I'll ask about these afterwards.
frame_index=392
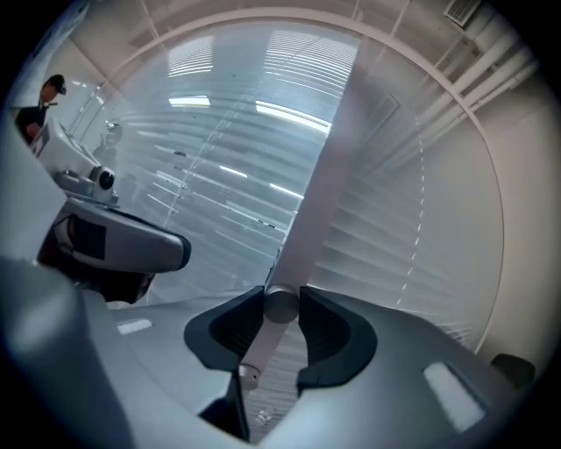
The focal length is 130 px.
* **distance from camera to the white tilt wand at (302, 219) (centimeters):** 11.1
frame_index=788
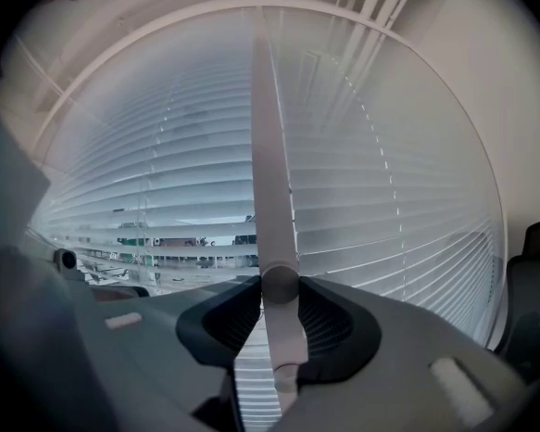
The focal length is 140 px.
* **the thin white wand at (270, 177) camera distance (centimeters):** 11.4
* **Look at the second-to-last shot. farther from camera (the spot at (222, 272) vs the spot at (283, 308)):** spot at (222, 272)
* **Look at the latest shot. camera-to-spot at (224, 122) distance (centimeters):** 17.1
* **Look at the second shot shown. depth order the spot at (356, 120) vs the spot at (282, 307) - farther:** spot at (356, 120)
